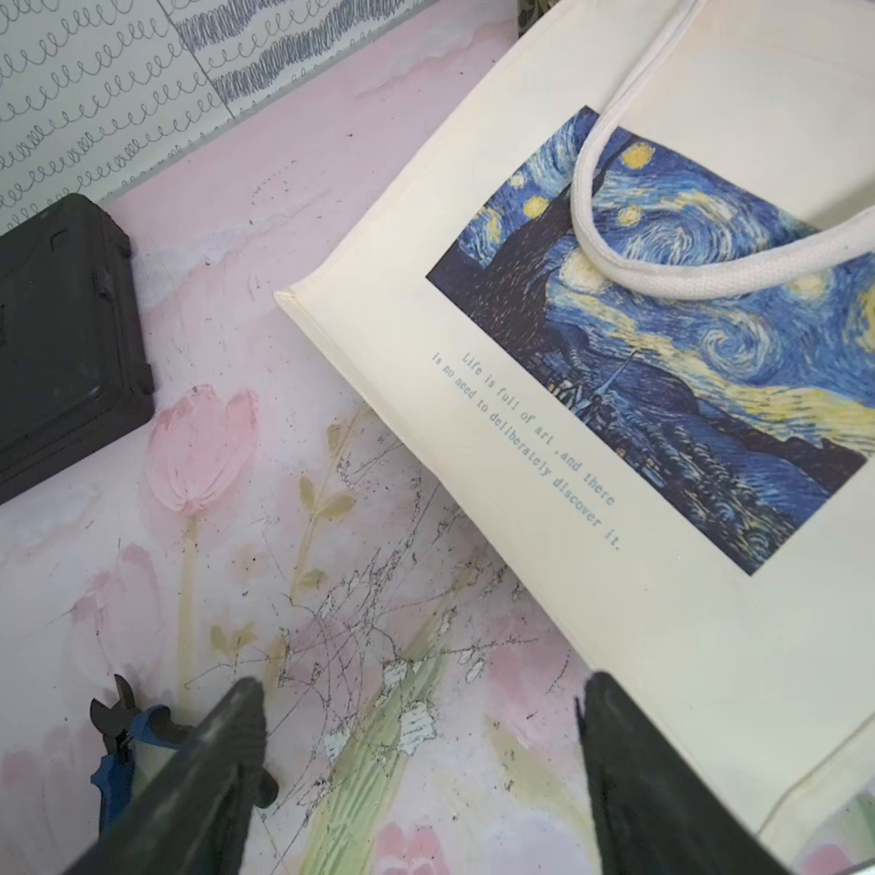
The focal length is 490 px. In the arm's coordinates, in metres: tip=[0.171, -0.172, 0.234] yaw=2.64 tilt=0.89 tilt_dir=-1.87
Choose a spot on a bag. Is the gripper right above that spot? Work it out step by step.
Bag: at (795, 487)
Where the gripper would land: (517, 664)
Offset right in the picture ≈ 0.115 m
Offset up in the picture ≈ 0.059 m
Picture right, in the arm's axes = (cos(yaw), sin(yaw)) = (cos(2.64), sin(2.64)) = (-0.877, 0.481)
Picture up, in the arm's axes = (-sin(yaw), cos(yaw)) = (-0.481, -0.877)
Move = offset right × picture right + offset up × picture up = 0.115 × (-0.877, 0.481) + 0.059 × (-0.481, -0.877) = (-0.129, 0.004) m
Goal = tip + move = (0.171, -0.172) + (-0.129, 0.004) = (0.042, -0.168) m
Distance to move = √((-0.129)² + 0.004²) = 0.129 m
Lined up (within 0.02 m)? 0.129 ≥ 0.02, so no
